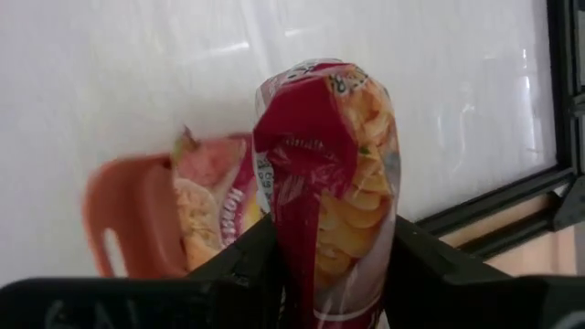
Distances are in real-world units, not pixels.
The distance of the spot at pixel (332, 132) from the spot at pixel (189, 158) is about 6.6 inches.
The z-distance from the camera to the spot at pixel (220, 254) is 2.7 inches.
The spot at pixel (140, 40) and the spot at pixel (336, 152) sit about 9.6 inches from each other.
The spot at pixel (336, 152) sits 2.4 inches from the camera.
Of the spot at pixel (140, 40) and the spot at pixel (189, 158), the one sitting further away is the spot at pixel (140, 40).
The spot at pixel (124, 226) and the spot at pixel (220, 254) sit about 9.2 inches from each other.
